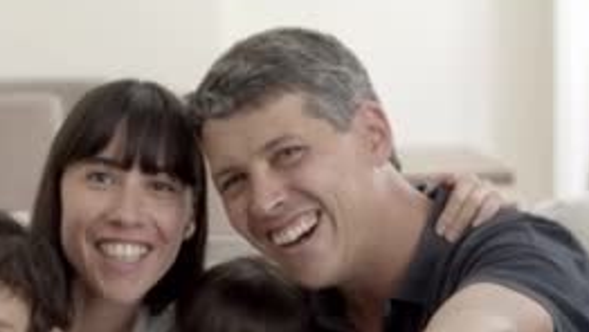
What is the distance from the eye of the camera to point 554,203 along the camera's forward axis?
2.25 metres

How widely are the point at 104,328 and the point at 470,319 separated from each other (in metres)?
0.76

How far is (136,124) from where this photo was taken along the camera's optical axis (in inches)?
74.4

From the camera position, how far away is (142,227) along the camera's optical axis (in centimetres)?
186

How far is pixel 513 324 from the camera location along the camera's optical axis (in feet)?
4.40

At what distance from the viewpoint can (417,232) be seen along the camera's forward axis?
1.74 metres

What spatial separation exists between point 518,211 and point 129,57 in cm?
576

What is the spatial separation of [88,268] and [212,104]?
0.29 metres

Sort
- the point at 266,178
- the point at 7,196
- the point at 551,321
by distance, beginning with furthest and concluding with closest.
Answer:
the point at 7,196 > the point at 266,178 > the point at 551,321

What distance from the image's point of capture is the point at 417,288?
1.67 metres

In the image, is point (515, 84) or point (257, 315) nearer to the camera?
point (257, 315)

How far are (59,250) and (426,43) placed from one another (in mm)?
5752

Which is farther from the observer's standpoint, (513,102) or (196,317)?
(513,102)

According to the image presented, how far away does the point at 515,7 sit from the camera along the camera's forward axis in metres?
7.59

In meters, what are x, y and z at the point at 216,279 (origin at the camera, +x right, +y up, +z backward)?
(-0.09, -0.13, -1.90)

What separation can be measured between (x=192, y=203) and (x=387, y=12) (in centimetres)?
572

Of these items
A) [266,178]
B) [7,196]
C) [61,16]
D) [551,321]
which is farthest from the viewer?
[61,16]

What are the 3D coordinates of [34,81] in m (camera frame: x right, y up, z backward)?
(-0.99, 0.32, -6.13)

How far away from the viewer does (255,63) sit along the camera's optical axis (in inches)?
66.7

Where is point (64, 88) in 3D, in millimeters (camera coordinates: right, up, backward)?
(-877, 295, -6091)

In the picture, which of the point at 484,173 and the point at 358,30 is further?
the point at 358,30

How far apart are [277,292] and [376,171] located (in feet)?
0.69

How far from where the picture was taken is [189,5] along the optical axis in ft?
24.1
